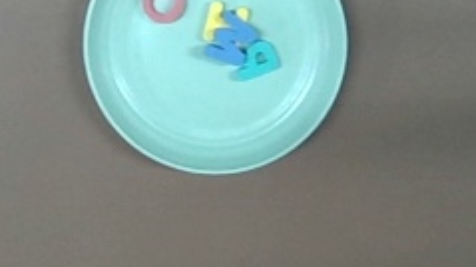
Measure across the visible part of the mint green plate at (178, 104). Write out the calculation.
Actual size ≈ 20.0 cm
Edges: (84, 43), (347, 43)
Size in the image = 347 - 84 = 263 px
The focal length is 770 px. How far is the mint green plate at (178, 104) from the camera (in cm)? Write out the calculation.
Distance = focal length × actual size / size in the image = 770 × 20.0 / 263 = 58.6 cm
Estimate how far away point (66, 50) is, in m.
0.614
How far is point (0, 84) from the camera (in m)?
0.619
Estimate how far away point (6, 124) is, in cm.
62.3
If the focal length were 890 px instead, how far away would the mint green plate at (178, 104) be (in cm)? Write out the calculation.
Distance = focal length × actual size / size in the image = 890 × 20.0 / 263 = 67.7 cm
